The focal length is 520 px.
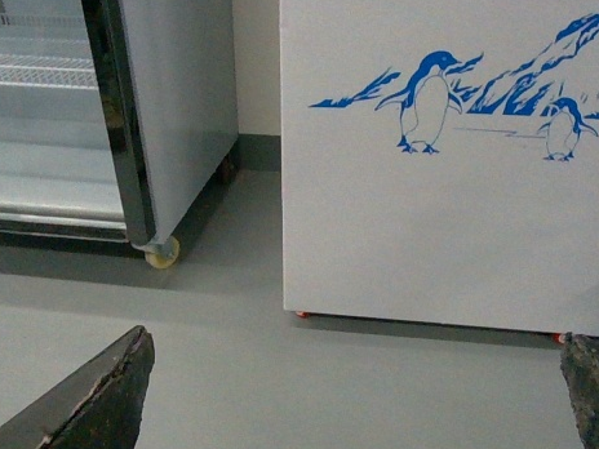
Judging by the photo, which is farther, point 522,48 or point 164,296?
point 164,296

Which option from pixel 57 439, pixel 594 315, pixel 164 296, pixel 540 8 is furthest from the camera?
pixel 164 296

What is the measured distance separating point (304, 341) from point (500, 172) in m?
0.398

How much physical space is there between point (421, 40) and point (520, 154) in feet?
0.634

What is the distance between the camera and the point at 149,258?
0.994 meters

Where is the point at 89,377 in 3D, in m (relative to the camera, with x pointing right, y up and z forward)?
(-0.033, -0.024, 0.082)

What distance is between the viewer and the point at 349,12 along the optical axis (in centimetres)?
58.1

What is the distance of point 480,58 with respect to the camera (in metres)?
0.586

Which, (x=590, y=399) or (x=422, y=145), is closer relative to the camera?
(x=590, y=399)

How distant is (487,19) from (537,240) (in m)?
0.305

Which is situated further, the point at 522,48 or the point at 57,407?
the point at 522,48

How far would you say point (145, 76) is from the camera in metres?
0.755

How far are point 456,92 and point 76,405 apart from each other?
606 mm

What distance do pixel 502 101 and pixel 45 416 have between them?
0.634 metres

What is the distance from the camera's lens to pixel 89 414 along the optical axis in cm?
7.6

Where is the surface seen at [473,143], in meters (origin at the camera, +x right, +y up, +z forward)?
(0.218, 0.101, 0.644)

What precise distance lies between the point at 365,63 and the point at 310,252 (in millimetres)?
287

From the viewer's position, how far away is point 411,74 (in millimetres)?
611

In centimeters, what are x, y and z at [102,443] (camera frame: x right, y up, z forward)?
(-3.1, -3.5, 8.0)

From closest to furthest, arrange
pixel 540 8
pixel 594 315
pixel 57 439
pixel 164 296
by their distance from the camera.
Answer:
1. pixel 57 439
2. pixel 540 8
3. pixel 594 315
4. pixel 164 296

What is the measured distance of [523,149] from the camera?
25.13 inches

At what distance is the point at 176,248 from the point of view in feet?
3.300

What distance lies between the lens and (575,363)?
0.094 metres
